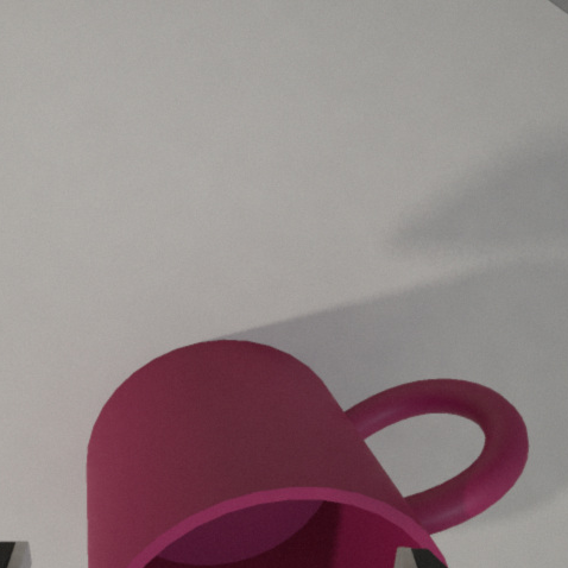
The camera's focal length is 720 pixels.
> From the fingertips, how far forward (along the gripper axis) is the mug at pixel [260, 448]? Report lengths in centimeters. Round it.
4 cm
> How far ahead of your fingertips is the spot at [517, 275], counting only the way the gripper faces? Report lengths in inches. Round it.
5 in
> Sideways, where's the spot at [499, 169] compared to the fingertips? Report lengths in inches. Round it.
3 in right
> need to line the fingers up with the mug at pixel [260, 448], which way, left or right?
Right
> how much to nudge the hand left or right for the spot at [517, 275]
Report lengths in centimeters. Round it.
9 cm right
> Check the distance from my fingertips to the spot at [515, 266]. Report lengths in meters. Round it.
0.15 m
